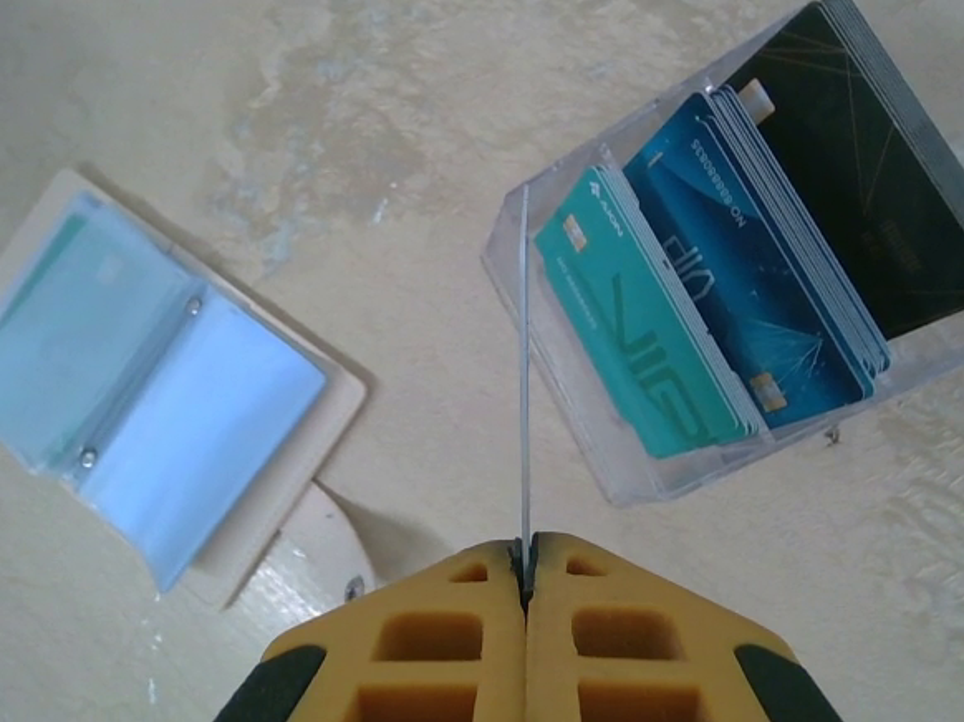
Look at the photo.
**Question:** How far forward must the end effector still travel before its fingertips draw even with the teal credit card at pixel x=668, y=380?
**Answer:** 9.7 cm.

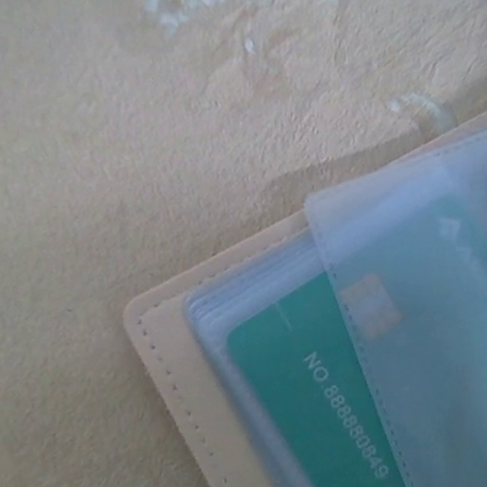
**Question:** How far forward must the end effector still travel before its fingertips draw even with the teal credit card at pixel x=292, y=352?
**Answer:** 2.0 cm.

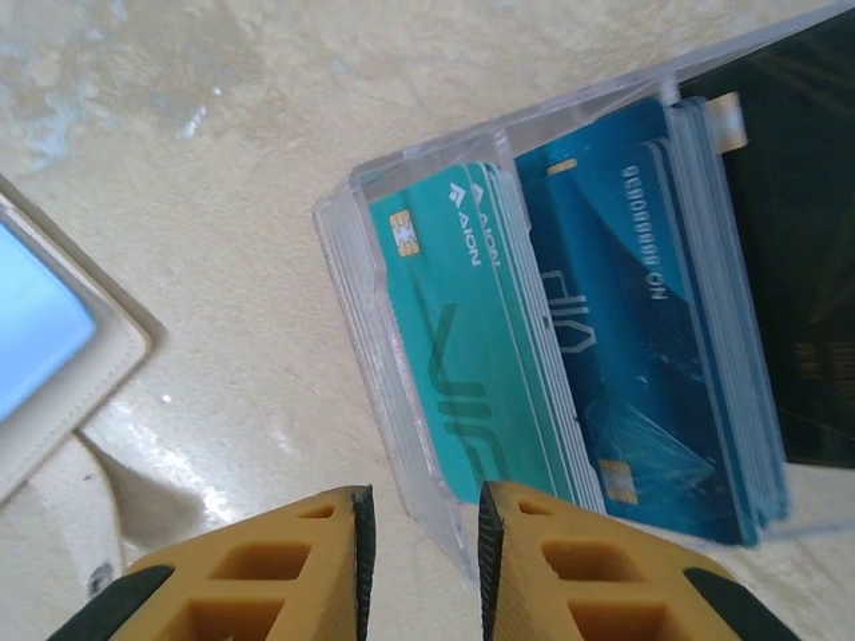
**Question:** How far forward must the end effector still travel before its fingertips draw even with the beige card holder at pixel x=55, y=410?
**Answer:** 6.2 cm.

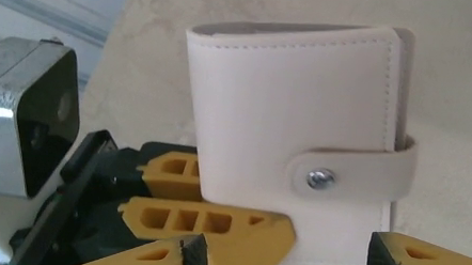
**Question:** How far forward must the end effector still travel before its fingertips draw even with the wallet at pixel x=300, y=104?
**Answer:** 5.4 cm.

